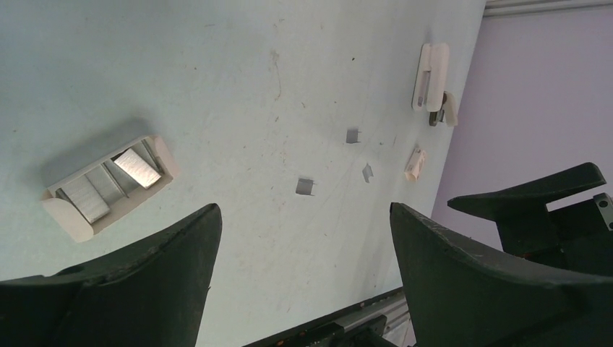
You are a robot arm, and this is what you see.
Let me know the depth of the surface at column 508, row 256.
9 cm.
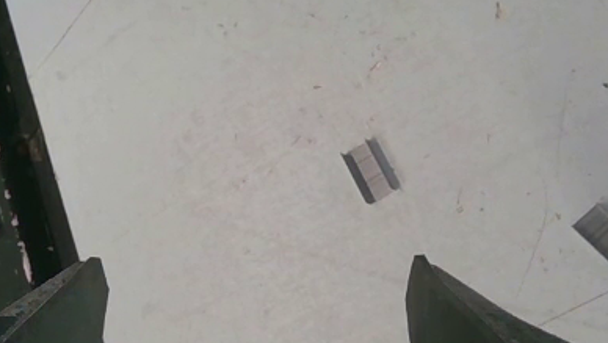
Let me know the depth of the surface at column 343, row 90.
31 cm.
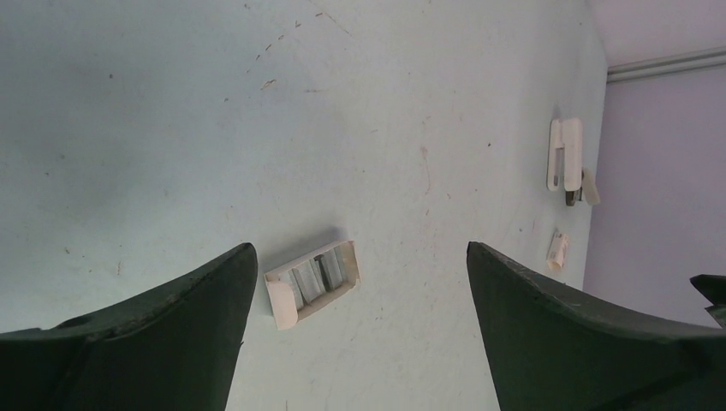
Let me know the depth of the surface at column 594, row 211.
79 cm.
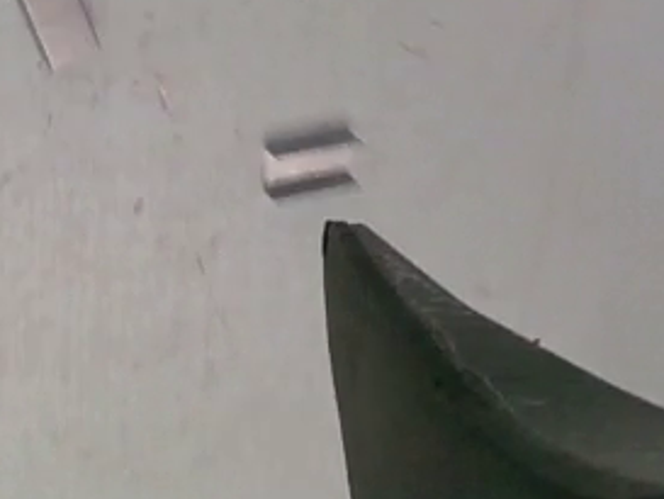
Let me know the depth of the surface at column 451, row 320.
11 cm.
